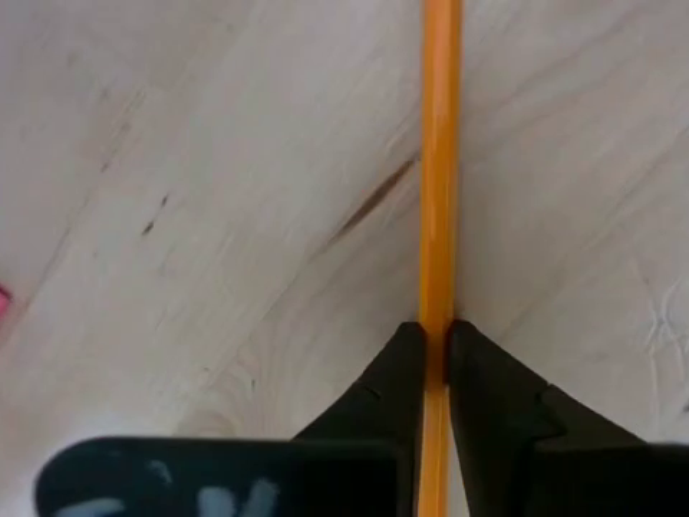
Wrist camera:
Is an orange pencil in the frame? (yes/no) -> Yes.
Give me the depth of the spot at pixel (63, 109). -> 10.3 centimeters.
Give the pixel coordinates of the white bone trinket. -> I can't find the white bone trinket in this picture.
